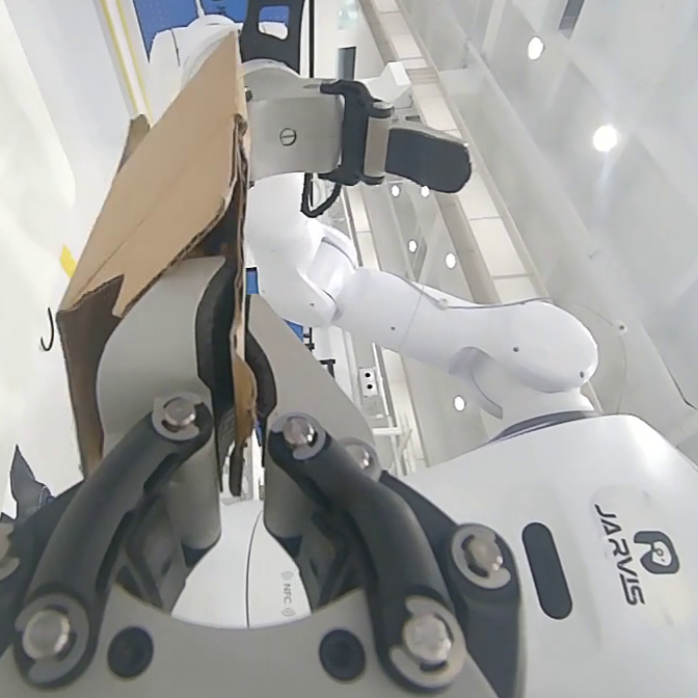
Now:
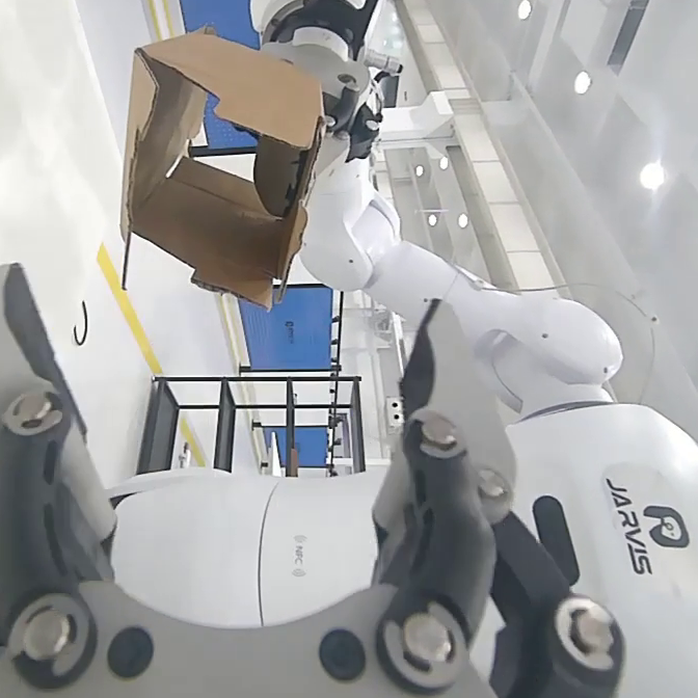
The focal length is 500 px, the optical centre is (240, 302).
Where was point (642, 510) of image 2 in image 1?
[632, 537]
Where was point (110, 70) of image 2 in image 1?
[54, 57]
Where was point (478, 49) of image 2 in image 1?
[432, 17]
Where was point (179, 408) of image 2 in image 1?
hidden
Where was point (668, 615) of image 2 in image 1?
[661, 643]
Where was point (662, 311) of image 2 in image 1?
[618, 270]
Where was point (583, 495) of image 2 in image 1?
[572, 523]
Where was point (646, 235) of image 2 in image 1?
[601, 197]
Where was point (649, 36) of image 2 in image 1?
[599, 0]
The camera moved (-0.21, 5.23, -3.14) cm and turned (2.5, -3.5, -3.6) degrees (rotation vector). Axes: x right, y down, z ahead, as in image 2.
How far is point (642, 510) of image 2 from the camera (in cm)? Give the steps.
In image 1: (632, 537)
Lens distortion: too large to triangulate
Depth by eye ≈ 36.7 cm
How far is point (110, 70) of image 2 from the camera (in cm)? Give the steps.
In image 1: (54, 57)
Lens distortion: small
Without the rotation = (54, 57) rotated by (-2.5, 3.5, 3.6) degrees = (106, 78)
Disparity in y = 78 − 70 = 8 px, too small to triangulate
Depth by eye ≈ 218.5 cm
